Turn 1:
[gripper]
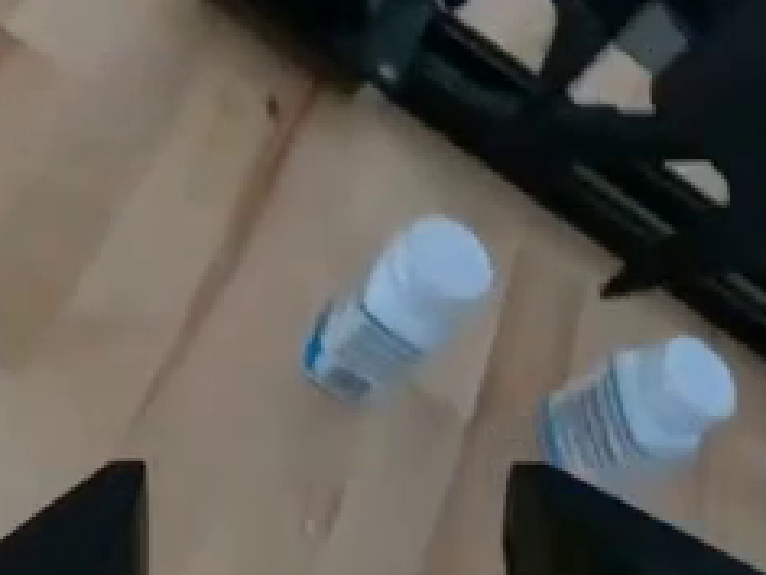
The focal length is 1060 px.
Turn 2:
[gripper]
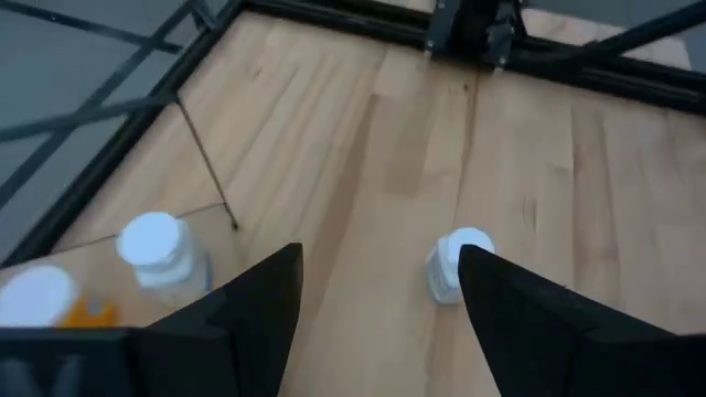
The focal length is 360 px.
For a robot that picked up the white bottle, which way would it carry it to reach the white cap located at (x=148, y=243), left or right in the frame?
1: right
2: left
2
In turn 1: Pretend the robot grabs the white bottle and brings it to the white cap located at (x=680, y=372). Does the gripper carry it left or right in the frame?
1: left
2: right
2
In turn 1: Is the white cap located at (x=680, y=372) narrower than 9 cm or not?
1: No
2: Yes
2
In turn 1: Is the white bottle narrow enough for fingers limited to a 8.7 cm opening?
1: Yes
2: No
1
